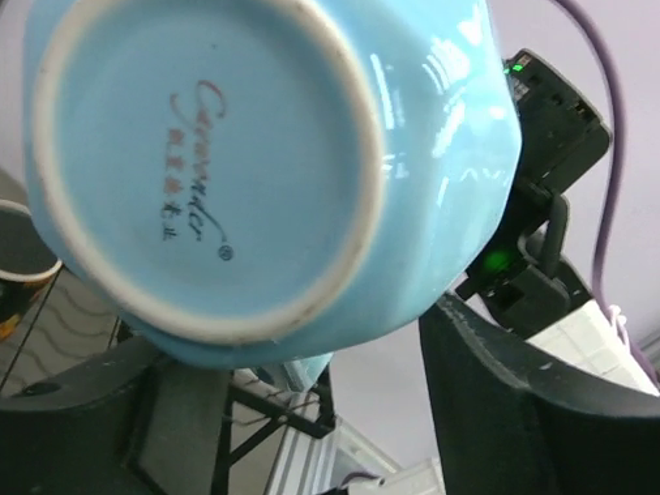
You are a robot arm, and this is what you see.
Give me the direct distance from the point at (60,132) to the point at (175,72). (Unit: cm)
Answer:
1.7
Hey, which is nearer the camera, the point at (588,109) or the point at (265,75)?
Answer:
point at (265,75)
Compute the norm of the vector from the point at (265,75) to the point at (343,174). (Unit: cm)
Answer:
1.5
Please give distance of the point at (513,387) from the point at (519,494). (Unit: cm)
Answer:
1.4
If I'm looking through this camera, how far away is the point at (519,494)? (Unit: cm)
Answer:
7.1
